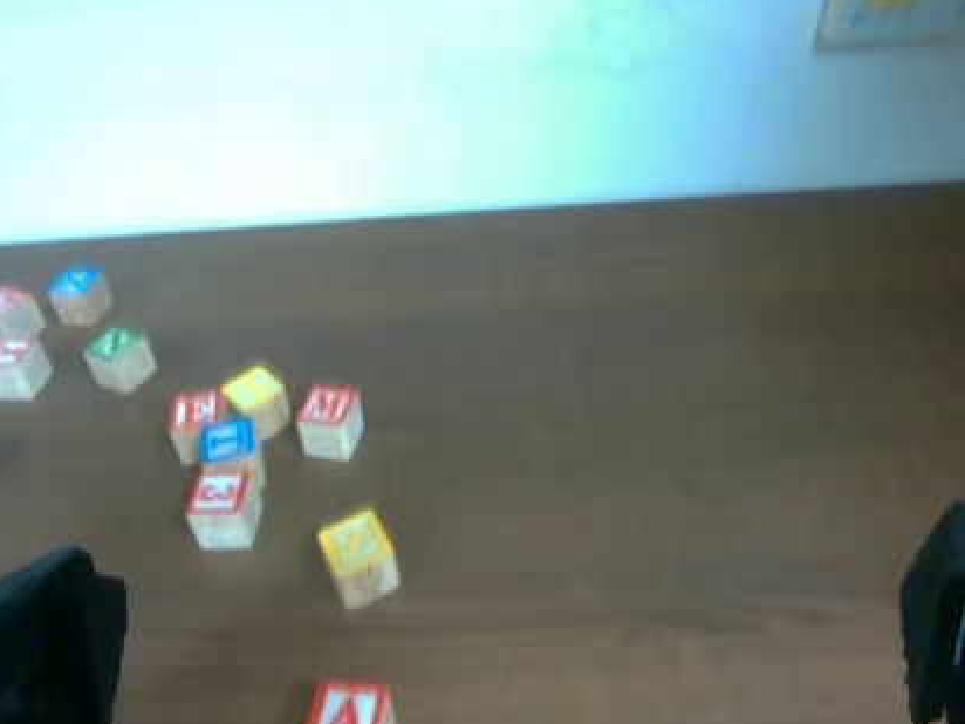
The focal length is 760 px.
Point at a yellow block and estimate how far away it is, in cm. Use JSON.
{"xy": [352, 540], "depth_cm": 38.3}
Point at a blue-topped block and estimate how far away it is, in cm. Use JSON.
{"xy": [228, 439], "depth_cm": 44.1}
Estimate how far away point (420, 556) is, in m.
0.409
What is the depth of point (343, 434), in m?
0.454
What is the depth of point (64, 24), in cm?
57.8
